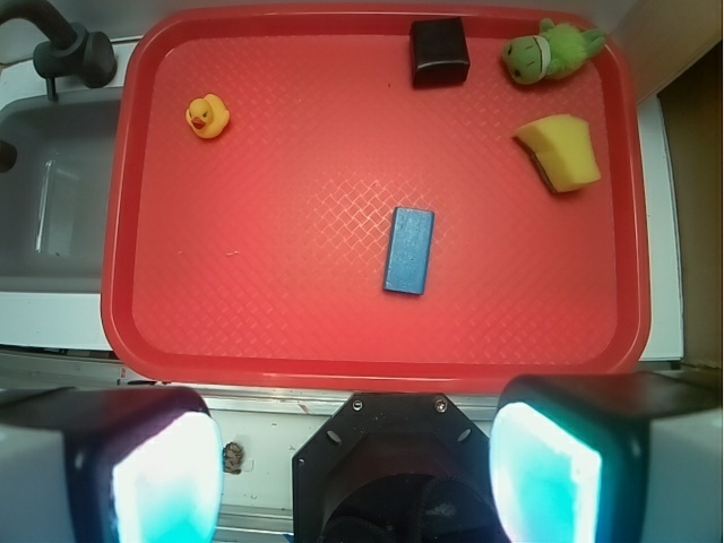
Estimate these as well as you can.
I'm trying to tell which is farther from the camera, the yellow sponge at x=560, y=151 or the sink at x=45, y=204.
the sink
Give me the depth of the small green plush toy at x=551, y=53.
roughly 26.3 cm
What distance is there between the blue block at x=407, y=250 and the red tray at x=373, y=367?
roughly 8.8 cm
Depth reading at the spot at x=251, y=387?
roughly 28.5 cm
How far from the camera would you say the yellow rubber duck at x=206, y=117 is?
roughly 27.8 cm
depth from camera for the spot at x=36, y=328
roughly 29.8 cm
